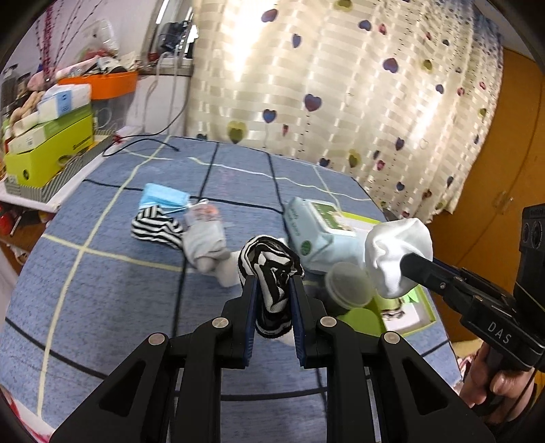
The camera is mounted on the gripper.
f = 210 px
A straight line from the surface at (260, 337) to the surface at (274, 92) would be 63.3 centimeters long.
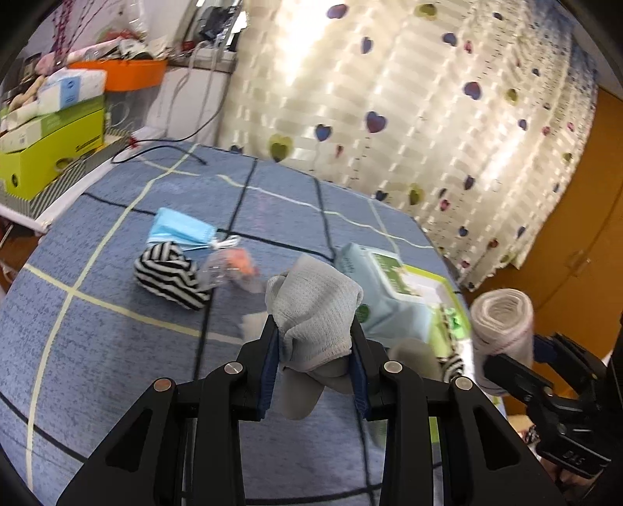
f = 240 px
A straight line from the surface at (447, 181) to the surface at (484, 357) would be 73.3 centimeters long.
